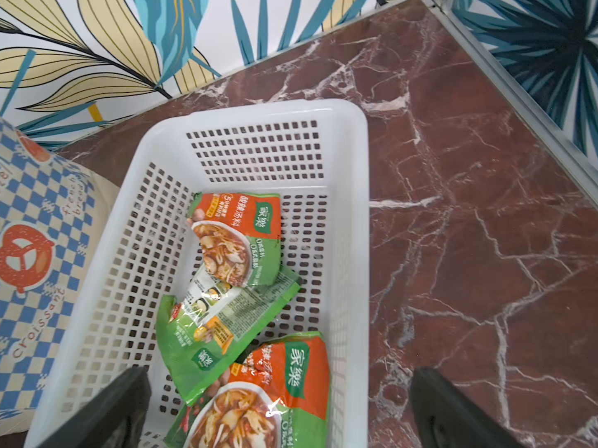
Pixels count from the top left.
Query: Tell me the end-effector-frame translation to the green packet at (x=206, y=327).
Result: 82 mm to the left, then 149 mm down, then 167 mm forward
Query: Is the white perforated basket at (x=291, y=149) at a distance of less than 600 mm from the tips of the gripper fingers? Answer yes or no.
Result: yes
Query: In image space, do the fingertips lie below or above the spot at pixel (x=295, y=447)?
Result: above
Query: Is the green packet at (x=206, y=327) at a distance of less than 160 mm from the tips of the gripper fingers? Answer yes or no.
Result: no
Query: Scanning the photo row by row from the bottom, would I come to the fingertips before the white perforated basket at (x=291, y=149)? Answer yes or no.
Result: yes
